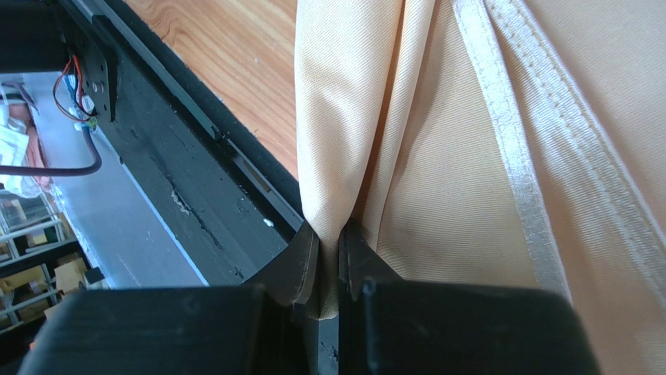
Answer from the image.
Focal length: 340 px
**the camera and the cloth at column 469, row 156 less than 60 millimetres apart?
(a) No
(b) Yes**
a

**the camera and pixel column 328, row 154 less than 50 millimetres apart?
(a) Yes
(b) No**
b

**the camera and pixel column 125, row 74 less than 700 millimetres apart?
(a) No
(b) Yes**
b

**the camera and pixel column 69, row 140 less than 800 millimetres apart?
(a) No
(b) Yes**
b

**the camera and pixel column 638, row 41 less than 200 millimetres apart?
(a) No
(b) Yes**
b

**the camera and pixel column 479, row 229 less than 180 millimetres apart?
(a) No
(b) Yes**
b

